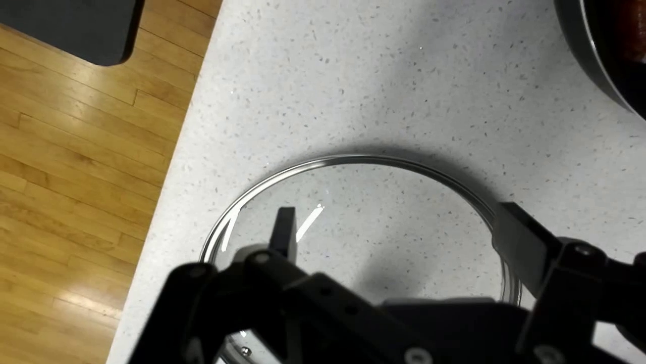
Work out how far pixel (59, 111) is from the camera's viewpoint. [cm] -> around 116.5 cm
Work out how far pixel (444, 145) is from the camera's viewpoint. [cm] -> around 27.7 cm
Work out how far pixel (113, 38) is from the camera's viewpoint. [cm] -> around 30.3 cm
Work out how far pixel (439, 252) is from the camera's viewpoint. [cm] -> around 31.3 cm
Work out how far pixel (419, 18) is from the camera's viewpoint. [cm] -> around 24.4 cm
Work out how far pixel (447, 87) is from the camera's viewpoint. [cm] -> around 26.1 cm
